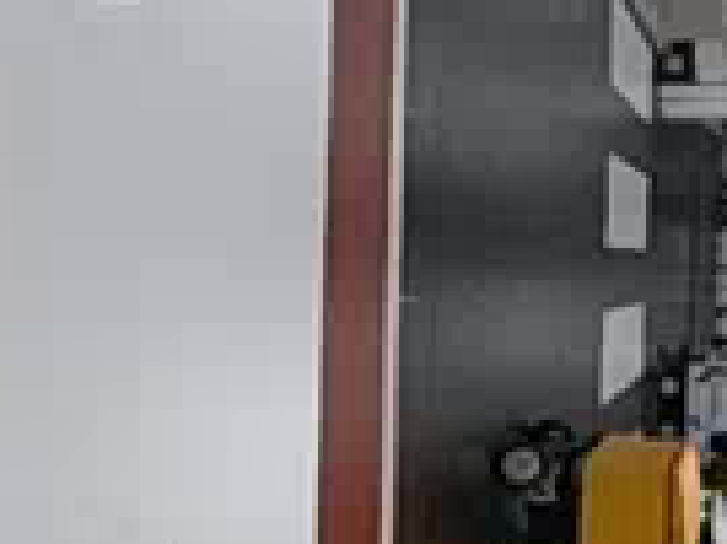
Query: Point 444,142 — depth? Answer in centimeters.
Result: 390.4 centimeters
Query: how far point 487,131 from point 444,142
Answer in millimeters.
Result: 512 millimeters
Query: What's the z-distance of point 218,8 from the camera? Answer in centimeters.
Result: 50.7 centimeters
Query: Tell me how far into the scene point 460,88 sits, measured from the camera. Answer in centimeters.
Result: 401.6 centimeters
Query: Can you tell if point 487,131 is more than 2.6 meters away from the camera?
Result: yes
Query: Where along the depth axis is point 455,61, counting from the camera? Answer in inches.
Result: 156.2 inches
